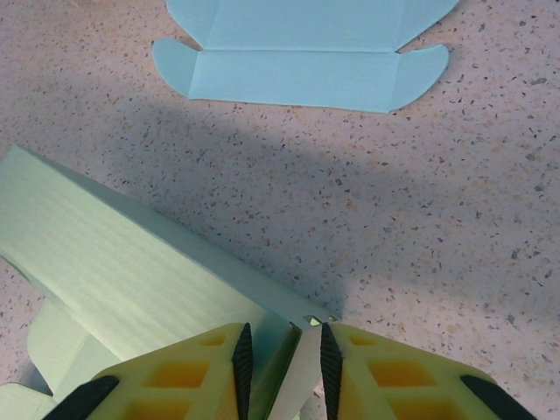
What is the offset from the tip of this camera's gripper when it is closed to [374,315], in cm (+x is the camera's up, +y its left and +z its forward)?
(-2.0, -4.9, 9.0)

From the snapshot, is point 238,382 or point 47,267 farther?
point 47,267

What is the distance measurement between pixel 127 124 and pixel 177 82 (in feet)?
0.18

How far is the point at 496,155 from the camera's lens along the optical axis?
18.3 cm

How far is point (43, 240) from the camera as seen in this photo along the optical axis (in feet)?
0.41

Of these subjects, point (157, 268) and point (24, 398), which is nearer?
point (157, 268)

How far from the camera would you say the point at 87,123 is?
0.931 feet

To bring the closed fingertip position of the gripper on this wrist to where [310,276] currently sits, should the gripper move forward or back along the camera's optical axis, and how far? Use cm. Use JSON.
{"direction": "forward", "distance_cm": 10.5}

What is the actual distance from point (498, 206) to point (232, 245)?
0.15 m

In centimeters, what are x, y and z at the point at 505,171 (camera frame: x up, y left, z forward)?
(2.2, -11.9, 18.0)

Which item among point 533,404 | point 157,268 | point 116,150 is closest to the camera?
point 157,268

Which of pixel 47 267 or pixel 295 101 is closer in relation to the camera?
pixel 47 267

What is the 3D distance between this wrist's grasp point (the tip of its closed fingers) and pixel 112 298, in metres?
0.06

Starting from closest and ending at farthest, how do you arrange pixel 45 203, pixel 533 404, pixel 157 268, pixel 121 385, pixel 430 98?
pixel 121 385, pixel 157 268, pixel 45 203, pixel 533 404, pixel 430 98

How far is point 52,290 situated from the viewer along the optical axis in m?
0.12

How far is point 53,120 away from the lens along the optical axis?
0.974 feet

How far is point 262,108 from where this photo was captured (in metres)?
0.23

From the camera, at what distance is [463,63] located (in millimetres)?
200

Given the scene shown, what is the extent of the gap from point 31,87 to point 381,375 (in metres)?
0.39

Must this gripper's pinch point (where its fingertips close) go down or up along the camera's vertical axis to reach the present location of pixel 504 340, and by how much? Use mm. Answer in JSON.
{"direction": "down", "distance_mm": 27}

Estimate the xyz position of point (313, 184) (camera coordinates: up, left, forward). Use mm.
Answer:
(18, -20, 211)

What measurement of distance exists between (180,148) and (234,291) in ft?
0.57

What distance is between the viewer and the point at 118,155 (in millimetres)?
265

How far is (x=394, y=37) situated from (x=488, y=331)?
178mm

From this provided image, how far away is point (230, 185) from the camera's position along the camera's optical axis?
228mm

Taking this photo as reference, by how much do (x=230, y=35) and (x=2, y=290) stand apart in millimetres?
267

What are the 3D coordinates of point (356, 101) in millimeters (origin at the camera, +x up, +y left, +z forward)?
(70, -47, 213)
